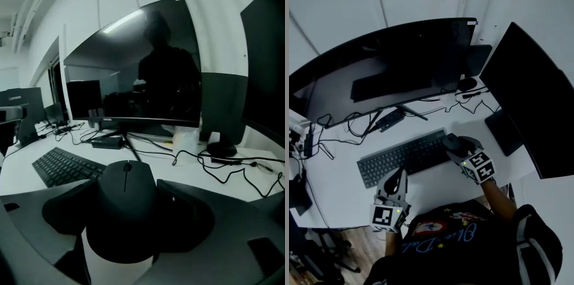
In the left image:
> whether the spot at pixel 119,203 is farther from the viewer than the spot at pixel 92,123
no
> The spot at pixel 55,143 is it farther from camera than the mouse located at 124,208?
yes
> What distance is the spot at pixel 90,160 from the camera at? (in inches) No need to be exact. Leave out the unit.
10
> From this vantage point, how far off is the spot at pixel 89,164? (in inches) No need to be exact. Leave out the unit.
9
